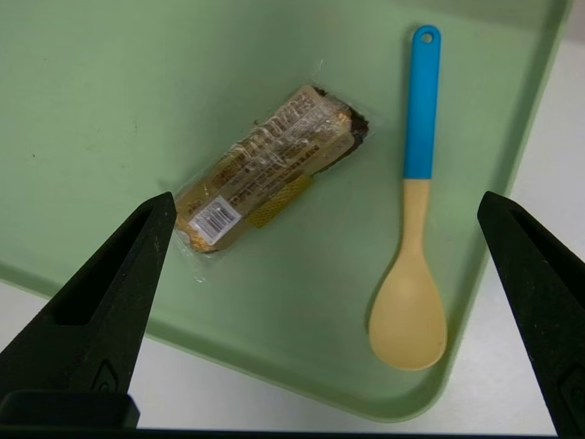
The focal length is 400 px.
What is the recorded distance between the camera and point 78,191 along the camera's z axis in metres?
0.262

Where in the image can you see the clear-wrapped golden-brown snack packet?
(266, 168)

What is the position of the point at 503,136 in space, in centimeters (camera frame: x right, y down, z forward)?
(11.4, -4.5, 21.3)

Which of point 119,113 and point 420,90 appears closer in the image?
point 420,90

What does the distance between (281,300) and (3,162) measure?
0.706ft

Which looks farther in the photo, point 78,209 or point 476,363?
point 78,209

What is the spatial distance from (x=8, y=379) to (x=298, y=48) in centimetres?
21.7

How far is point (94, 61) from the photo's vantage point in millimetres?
255

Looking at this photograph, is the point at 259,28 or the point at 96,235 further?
the point at 96,235

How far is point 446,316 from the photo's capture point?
8.74 inches

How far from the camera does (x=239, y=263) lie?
244mm

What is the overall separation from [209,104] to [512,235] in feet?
0.632

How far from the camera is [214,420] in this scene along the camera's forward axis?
252 millimetres

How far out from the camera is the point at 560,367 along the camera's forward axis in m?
0.079

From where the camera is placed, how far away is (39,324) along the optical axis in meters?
0.071

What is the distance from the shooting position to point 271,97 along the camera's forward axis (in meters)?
0.235

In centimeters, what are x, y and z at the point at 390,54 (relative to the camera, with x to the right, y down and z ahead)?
(5.5, -9.3, 22.2)

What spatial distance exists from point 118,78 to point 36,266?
0.462ft
